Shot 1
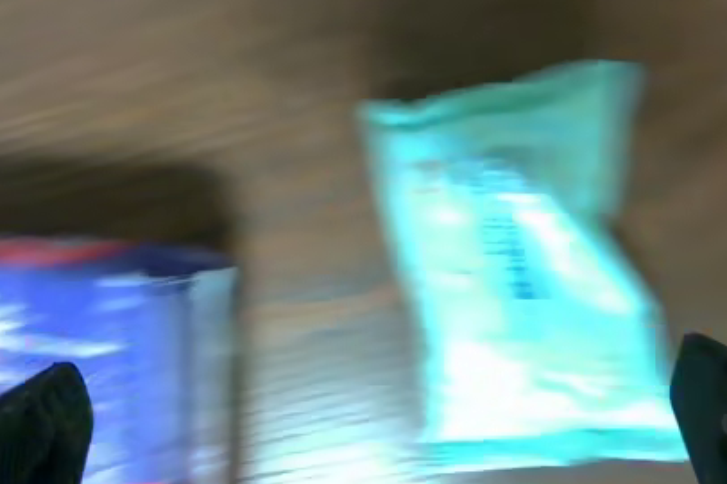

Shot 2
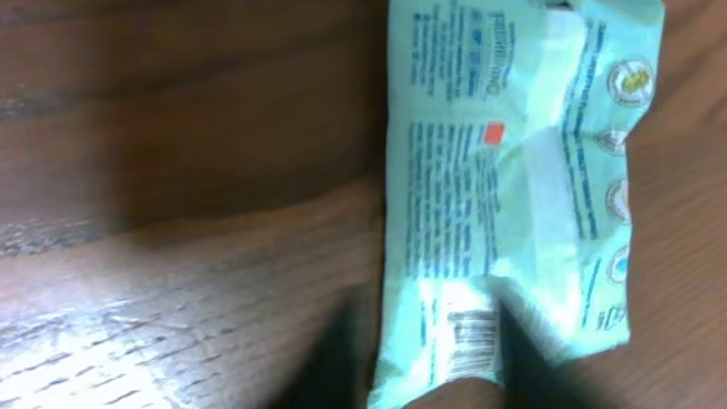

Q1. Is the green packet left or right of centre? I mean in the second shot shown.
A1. right

